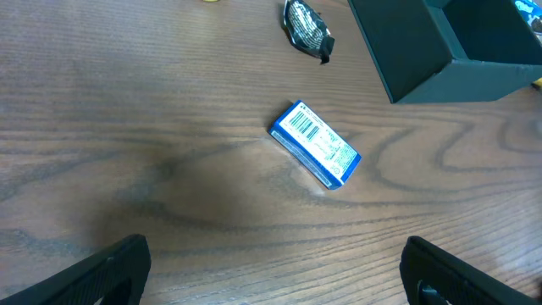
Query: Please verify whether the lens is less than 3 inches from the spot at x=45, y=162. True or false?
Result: false
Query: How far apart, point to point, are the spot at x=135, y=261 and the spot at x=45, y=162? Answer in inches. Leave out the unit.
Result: 5.5
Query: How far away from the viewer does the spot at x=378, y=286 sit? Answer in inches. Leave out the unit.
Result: 8.9
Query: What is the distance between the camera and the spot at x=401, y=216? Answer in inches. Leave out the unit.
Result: 10.3
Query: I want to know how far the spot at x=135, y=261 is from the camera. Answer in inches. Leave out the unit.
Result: 3.5
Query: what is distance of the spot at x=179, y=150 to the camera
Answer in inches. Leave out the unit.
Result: 8.3
